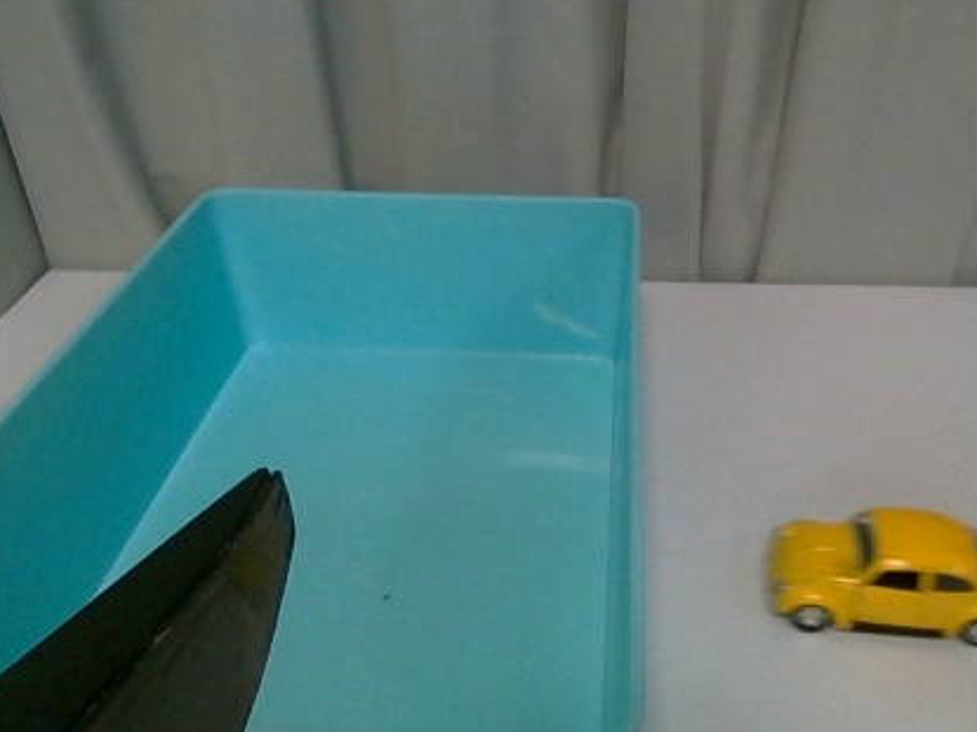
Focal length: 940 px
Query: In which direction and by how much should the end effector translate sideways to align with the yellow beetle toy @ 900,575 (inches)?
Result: The TCP must translate sideways to align with the yellow beetle toy @ 900,575, by 4.9 in right.
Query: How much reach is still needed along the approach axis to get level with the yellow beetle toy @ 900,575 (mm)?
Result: Depth-wise, along the approach, the yellow beetle toy @ 900,575 lies in front of the fingers by 190 mm.
